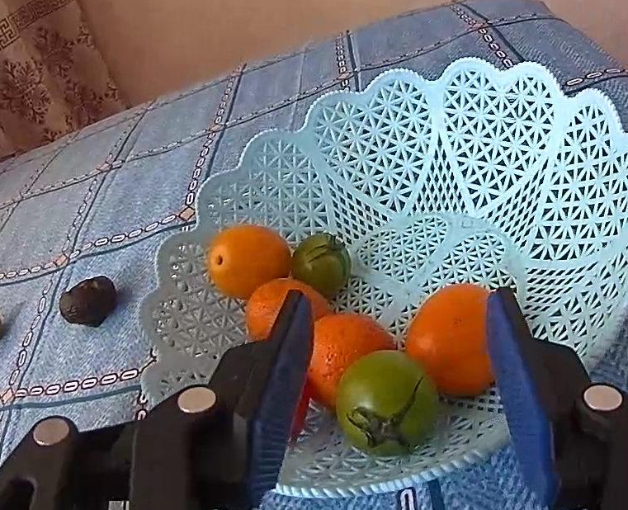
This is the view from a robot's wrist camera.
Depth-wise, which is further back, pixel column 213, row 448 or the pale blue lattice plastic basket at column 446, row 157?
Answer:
Farther: the pale blue lattice plastic basket at column 446, row 157
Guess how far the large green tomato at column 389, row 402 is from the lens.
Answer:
14.8 cm, roughly.
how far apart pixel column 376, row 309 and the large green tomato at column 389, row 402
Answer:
~8.8 cm
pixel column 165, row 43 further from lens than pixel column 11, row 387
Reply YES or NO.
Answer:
YES.
